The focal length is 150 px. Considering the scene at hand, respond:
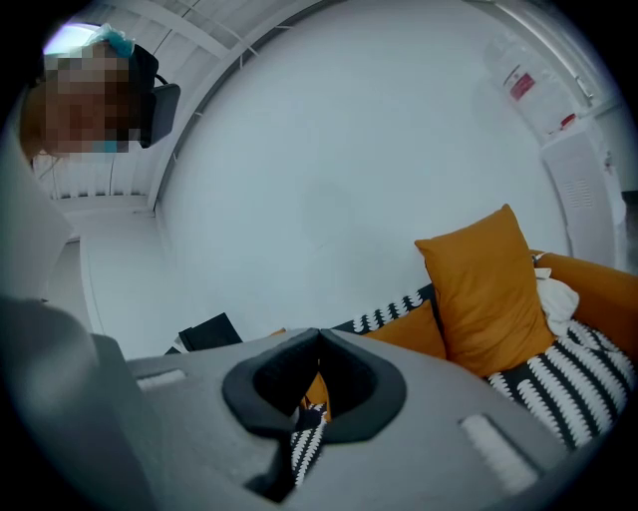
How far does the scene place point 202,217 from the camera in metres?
1.110

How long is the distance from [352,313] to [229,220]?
1.003 meters

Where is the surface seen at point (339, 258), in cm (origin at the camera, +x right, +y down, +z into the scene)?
(10.5, 1.7, 71.2)

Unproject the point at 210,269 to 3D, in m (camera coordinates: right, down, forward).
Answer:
(-0.934, 0.127, 1.155)

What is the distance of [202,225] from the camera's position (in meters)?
1.121

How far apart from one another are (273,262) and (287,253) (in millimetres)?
121

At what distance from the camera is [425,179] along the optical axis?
511mm

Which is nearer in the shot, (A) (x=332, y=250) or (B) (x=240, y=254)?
(A) (x=332, y=250)

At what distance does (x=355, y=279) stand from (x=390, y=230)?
0.278 m

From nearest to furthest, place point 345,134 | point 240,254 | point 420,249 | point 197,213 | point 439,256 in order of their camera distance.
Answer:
point 439,256
point 420,249
point 345,134
point 240,254
point 197,213

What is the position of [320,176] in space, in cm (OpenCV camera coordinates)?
(1.5, -38.7, 68.3)

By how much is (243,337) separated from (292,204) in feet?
3.847

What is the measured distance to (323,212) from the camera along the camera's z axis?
70.7cm

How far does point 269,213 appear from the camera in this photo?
82.8cm

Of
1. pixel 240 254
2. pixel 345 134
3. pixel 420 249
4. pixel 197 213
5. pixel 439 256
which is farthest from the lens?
pixel 197 213

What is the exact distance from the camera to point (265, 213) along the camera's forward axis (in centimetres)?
84.0

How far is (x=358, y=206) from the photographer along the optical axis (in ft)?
2.099

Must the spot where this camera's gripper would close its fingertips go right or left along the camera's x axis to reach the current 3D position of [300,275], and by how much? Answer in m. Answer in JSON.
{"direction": "left", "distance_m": 0.085}

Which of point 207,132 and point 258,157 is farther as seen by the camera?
point 207,132

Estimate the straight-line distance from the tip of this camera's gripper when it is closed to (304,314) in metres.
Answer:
0.792

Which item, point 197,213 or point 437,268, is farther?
point 197,213

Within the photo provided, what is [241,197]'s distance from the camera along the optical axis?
0.895 m

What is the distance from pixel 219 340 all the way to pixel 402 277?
1.392 meters

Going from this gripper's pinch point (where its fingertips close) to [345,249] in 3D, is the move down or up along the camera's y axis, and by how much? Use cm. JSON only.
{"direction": "up", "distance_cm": 8.3}

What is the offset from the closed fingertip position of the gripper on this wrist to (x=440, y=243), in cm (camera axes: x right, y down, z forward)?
(46.0, -9.9, 35.7)

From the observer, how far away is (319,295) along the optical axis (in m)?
0.783

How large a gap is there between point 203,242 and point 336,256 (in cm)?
118.7
